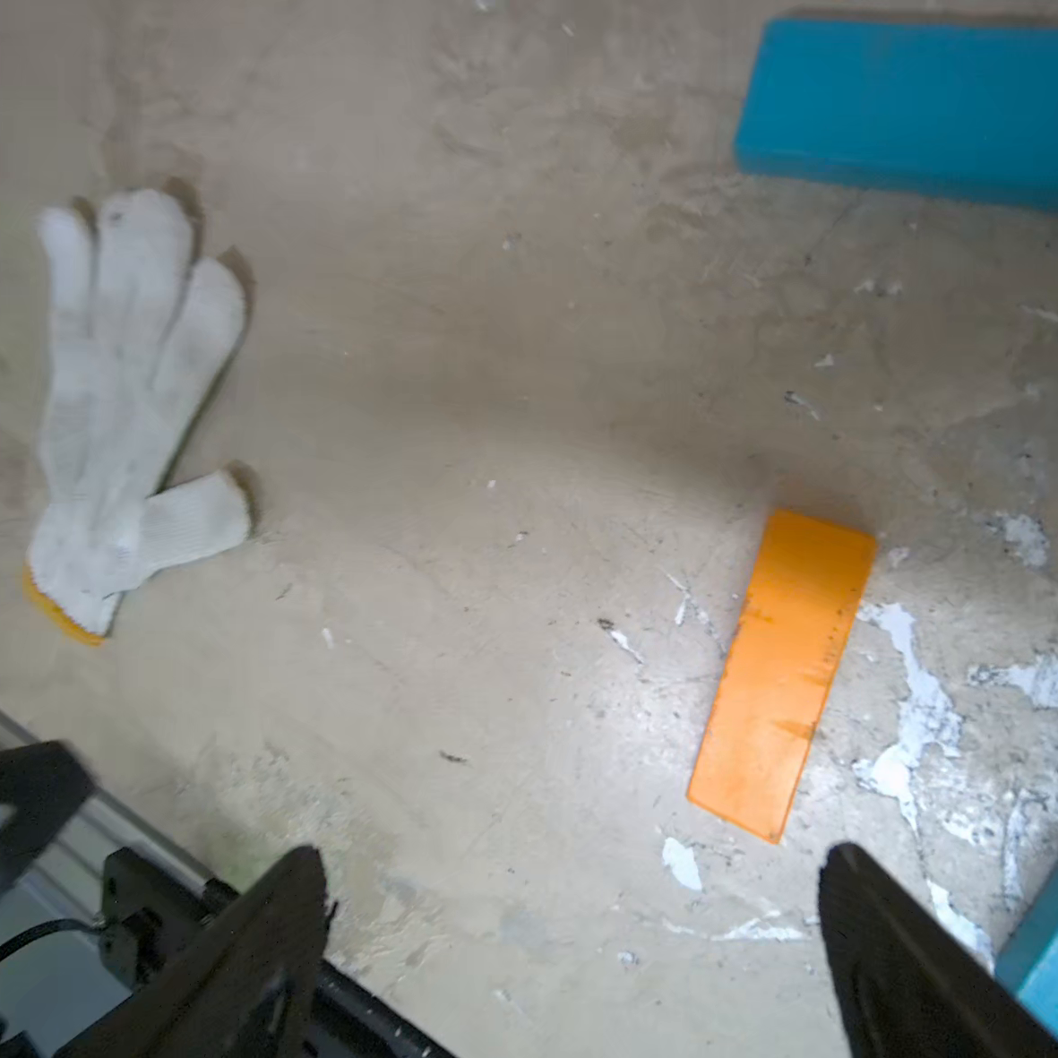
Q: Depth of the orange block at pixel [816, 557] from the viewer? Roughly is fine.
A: 16 centimetres.
